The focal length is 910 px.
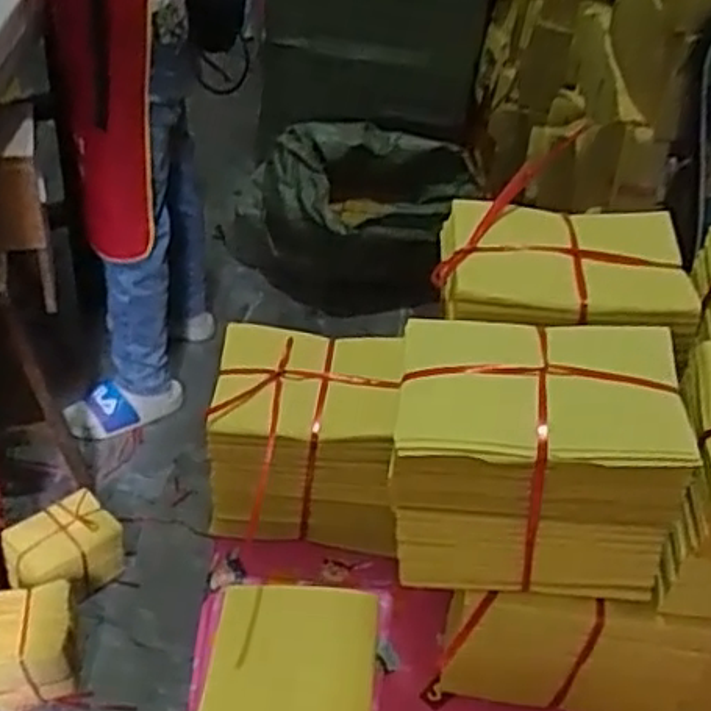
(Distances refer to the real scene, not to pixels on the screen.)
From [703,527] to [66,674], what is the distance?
3.623ft

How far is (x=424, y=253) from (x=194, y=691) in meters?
1.418

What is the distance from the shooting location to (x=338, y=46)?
6.722 ft

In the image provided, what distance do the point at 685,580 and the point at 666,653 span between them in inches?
2.40

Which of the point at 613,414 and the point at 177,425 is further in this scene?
the point at 177,425

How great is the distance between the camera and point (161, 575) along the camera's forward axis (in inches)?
61.71

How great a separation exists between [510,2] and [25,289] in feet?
3.803

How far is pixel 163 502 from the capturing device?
1.711 m

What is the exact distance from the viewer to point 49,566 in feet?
4.684

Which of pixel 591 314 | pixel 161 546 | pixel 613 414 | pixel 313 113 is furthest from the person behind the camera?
pixel 313 113

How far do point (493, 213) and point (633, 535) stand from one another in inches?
9.72

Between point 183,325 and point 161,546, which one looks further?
point 183,325

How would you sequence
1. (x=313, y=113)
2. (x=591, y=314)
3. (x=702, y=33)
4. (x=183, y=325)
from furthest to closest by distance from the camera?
(x=313, y=113)
(x=183, y=325)
(x=702, y=33)
(x=591, y=314)

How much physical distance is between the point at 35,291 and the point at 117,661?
0.870 metres

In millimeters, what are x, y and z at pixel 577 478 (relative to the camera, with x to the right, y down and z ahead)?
(121, 67, 493)

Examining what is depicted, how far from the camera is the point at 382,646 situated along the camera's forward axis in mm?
671

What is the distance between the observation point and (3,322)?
1.431 m

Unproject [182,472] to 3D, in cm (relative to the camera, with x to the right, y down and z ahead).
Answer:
(-33.7, 22.8, 176.8)

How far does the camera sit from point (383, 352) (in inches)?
27.66

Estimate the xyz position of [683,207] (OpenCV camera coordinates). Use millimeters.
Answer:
(470, -212, 1309)

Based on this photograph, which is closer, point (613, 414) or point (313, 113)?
point (613, 414)

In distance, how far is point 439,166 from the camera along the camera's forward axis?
1.991m

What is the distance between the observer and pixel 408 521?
54.0 centimetres
